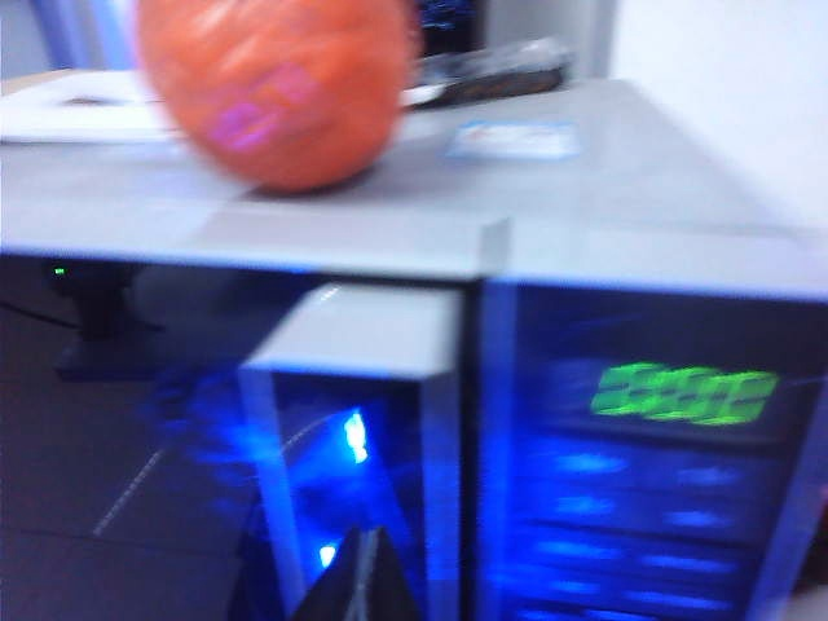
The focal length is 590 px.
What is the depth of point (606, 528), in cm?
15.9
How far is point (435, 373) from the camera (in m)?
0.11
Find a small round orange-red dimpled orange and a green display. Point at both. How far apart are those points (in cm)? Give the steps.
Small round orange-red dimpled orange: pixel (282, 87), depth ≈ 13.8 cm
Green display: pixel (696, 395), depth ≈ 13.6 cm
Gap in the image plane ≈ 11.9 cm
Depth gap = 13.8 - 13.6 = 0.2 cm
Distance = √(gap in the image plane² + depth gap²) = √(11.9² + 0.2²) = 11.9 cm
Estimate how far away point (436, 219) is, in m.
0.16
